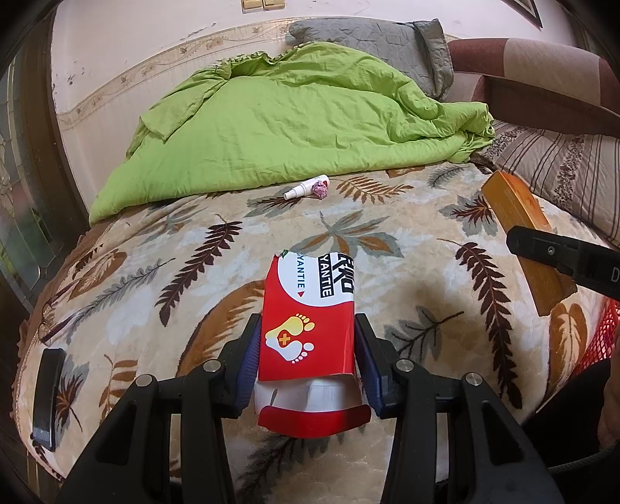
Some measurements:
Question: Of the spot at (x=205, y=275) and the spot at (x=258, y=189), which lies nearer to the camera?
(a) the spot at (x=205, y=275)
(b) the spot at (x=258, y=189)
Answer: (a) the spot at (x=205, y=275)

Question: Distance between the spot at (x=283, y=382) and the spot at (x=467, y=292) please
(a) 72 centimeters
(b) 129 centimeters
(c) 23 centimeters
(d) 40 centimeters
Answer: (c) 23 centimeters

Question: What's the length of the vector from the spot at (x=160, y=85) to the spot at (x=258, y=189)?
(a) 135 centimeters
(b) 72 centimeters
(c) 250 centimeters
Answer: (b) 72 centimeters

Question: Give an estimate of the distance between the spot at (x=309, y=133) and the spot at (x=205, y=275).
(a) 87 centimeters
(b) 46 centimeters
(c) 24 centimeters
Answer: (b) 46 centimeters

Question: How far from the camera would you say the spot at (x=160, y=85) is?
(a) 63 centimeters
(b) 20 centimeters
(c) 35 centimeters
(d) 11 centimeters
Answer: (a) 63 centimeters

